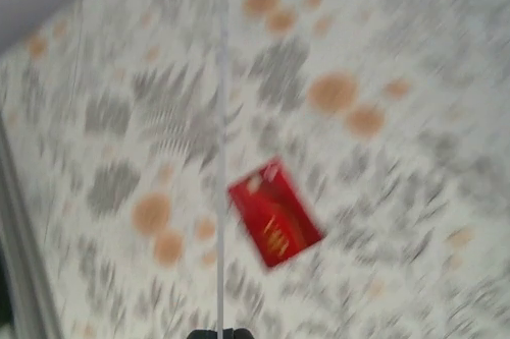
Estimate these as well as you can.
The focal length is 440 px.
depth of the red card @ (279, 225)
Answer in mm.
357 millimeters

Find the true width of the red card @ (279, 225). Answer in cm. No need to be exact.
5 centimeters

